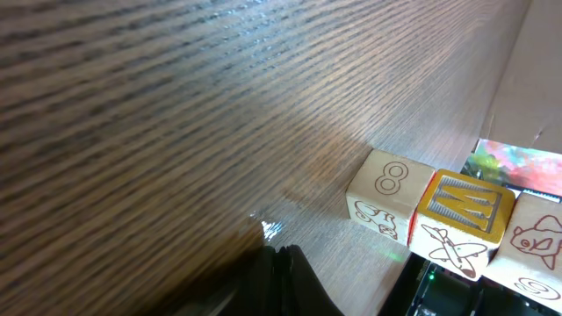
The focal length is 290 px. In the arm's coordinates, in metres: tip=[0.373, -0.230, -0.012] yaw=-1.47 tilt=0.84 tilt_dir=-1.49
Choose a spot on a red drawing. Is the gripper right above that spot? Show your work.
Red drawing: at (537, 240)
Going straight down, the gripper lands at: (268, 252)
Offset right in the picture ≈ 0.061 m
Offset up in the picture ≈ 0.007 m
Picture right, in the arm's axes = (cos(yaw), sin(yaw)) = (cos(-1.47), sin(-1.47)) = (0.101, -0.995)
Picture up, in the arm's axes = (-sin(yaw), cos(yaw)) = (0.995, 0.101)
Move = offset right × picture right + offset up × picture up = 0.061 × (0.101, -0.995) + 0.007 × (0.995, 0.101) = (0.013, -0.060) m
New position = tip + move = (0.373, -0.230) + (0.013, -0.060) = (0.386, -0.290) m
Distance to move = √(0.013² + (-0.060)²) = 0.061 m
Lined up (within 0.02 m)? 0.061 ≥ 0.02, so no
